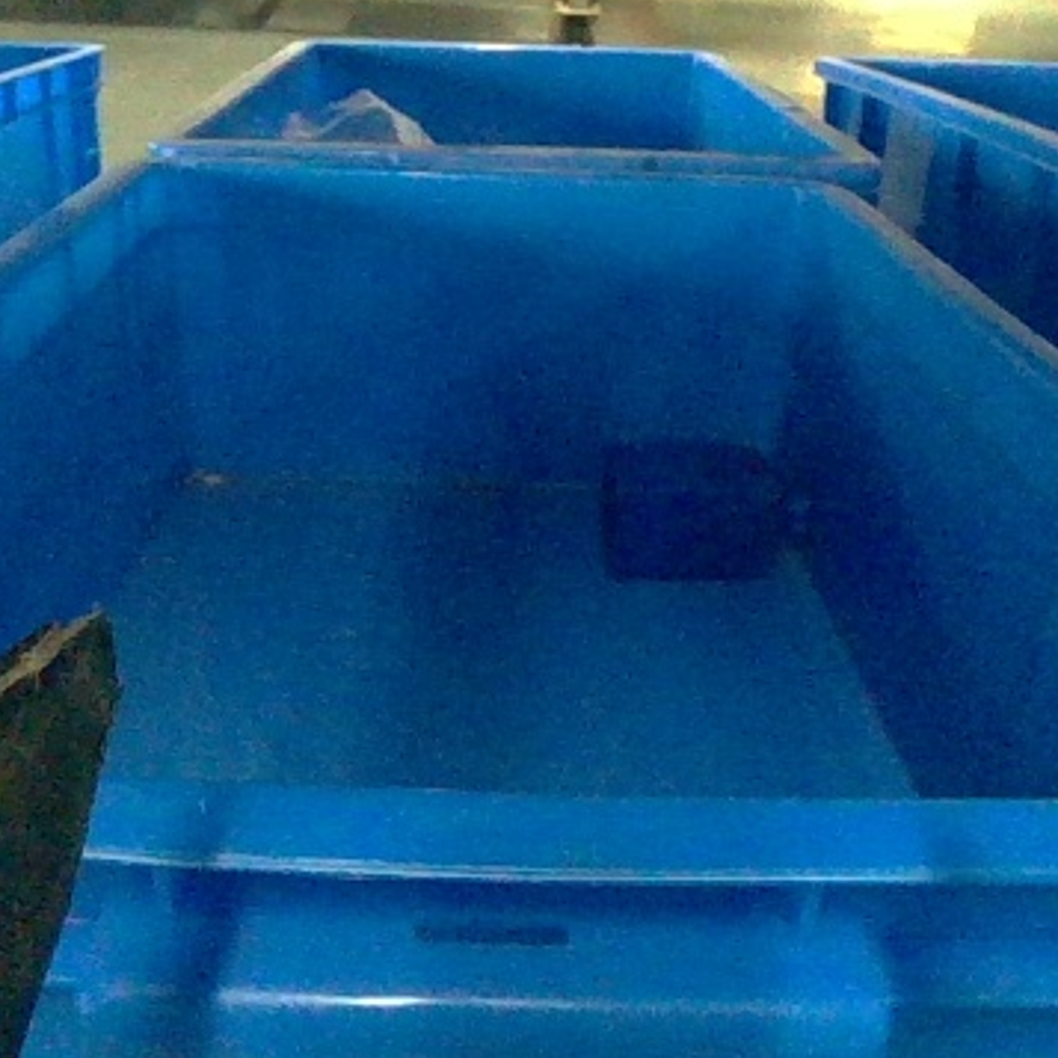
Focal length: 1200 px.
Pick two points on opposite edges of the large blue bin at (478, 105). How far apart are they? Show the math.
True size ≈ 34.9 cm
Edge pixels: (226, 90), (824, 126)
Size in the image = √((824 − 226)² + (126 − 90)²) = 599 px
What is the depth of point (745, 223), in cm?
54.2
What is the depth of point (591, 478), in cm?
58.3
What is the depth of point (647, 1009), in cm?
16.9
